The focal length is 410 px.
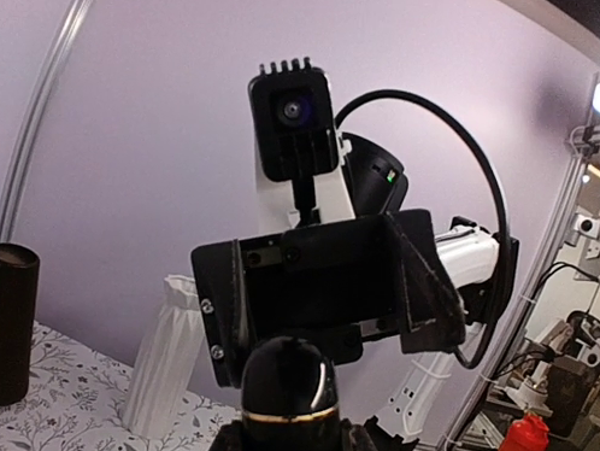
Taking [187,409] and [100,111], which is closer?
[187,409]

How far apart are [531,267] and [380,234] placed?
699mm

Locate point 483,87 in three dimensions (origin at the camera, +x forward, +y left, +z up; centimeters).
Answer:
(69.4, -34.6, 26.0)

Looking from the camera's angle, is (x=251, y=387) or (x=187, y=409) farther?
(x=187, y=409)

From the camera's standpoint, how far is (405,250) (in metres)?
0.166

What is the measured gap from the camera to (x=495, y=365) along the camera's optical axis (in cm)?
74.4

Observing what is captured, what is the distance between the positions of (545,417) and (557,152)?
3.273ft

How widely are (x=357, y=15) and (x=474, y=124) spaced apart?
0.960 ft

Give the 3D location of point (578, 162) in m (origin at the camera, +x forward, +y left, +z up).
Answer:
(0.700, -0.568, 0.131)

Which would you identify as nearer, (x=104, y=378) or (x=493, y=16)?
(x=104, y=378)

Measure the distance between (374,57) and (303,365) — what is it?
0.697 m

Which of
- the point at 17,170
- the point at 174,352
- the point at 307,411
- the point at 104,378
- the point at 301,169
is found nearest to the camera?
the point at 307,411

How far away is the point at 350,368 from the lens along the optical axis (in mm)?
754

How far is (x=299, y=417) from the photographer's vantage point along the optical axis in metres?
0.076

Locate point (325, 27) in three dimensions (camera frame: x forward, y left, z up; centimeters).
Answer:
(67.6, -4.7, 35.3)

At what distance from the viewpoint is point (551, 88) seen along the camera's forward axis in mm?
695

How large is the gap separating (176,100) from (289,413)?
694 mm

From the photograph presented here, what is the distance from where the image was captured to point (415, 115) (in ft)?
2.288

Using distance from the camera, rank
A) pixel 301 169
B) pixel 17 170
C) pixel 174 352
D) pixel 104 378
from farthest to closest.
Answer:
pixel 17 170
pixel 104 378
pixel 174 352
pixel 301 169

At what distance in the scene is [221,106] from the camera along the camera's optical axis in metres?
0.687

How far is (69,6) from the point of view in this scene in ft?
2.060

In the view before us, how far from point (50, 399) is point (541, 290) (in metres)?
0.897

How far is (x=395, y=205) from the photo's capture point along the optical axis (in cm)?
30.3
